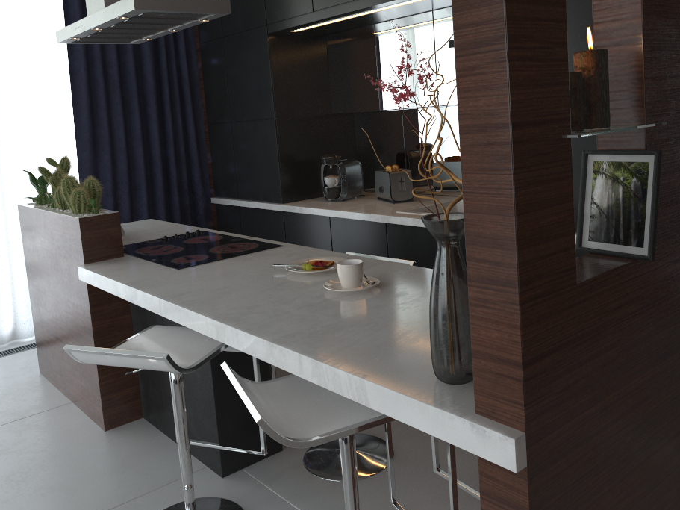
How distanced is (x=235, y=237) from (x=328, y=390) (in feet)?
5.42

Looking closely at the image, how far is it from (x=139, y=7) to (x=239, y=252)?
3.58 feet

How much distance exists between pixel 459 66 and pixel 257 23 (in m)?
3.39

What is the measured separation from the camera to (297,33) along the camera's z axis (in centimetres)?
425

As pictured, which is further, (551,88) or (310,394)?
(310,394)

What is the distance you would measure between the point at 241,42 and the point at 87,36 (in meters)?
1.33

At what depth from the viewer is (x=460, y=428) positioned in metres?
1.23

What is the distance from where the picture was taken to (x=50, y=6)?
13.8ft

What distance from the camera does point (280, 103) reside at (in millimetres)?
4240

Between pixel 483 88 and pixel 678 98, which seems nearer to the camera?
pixel 483 88

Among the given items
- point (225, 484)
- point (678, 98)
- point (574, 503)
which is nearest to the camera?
point (574, 503)

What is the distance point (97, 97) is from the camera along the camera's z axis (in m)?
4.48

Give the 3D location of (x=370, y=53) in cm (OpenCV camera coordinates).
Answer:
(20, -128, 410)

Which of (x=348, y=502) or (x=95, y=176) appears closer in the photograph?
(x=348, y=502)

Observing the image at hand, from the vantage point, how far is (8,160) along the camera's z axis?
423cm

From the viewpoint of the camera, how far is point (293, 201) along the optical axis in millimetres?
4405

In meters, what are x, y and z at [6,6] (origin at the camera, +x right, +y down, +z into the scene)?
(-2.13, -1.58, 4.09)

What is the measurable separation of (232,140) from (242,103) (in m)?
0.32

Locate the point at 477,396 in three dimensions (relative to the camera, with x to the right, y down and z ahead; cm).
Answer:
(25, 25, 122)

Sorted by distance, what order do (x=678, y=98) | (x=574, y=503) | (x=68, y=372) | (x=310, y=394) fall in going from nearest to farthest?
(x=574, y=503)
(x=678, y=98)
(x=310, y=394)
(x=68, y=372)

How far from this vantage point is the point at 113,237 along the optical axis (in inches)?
116

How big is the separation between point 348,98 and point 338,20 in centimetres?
68

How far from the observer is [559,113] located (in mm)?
1127
